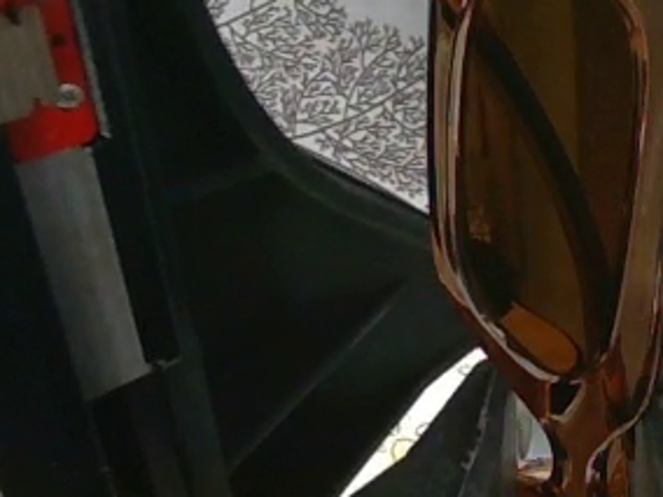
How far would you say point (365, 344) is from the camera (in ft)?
0.54

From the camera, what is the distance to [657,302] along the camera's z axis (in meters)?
0.12

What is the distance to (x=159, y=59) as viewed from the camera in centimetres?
11.7

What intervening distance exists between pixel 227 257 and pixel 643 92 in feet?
0.19

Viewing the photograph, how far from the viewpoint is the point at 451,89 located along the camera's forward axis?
0.13 m

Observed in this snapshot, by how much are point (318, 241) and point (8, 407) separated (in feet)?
0.18

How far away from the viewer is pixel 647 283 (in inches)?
4.66

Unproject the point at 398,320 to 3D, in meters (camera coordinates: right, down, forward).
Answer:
(0.011, 0.012, 0.169)

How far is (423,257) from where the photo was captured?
0.549 feet

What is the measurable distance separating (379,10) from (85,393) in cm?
12.4

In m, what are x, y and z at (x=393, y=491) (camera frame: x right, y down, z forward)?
(0.006, 0.023, 0.095)

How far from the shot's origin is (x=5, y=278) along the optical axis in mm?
100

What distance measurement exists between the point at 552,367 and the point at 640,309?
0.58 inches

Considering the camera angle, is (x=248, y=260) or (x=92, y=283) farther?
(x=248, y=260)

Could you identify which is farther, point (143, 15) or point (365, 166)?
point (365, 166)

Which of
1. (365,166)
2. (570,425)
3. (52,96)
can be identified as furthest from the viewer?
(365,166)

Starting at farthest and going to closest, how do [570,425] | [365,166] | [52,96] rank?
[365,166]
[570,425]
[52,96]

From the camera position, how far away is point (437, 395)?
0.24 metres

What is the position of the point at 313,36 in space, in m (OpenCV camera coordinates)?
(-0.003, -0.045, 0.220)

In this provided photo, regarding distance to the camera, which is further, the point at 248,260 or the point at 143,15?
the point at 248,260

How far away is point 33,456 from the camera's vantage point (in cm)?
10.9

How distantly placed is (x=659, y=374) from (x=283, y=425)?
0.06 m
